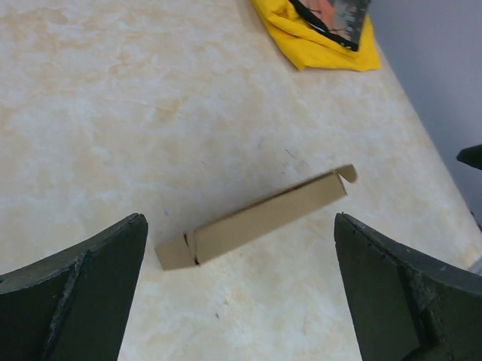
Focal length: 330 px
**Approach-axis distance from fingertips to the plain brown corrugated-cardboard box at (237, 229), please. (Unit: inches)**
3.3 in

